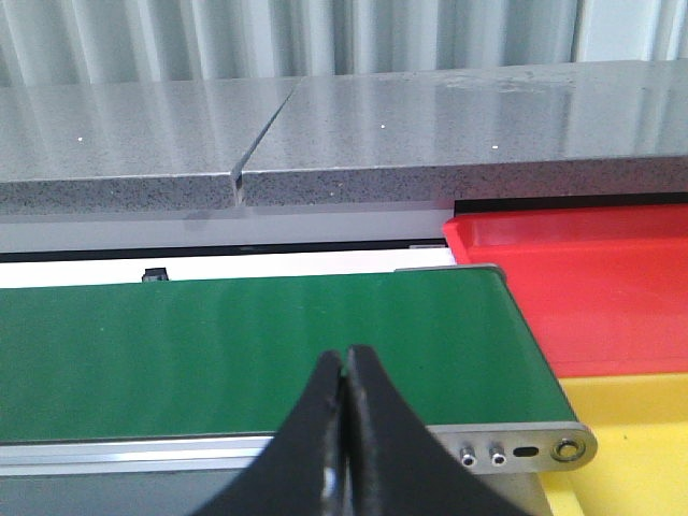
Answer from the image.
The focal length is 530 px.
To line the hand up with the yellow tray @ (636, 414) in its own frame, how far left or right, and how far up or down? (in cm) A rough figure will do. right 18 / down 14
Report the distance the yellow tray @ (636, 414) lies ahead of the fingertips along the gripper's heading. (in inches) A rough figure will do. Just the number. 7
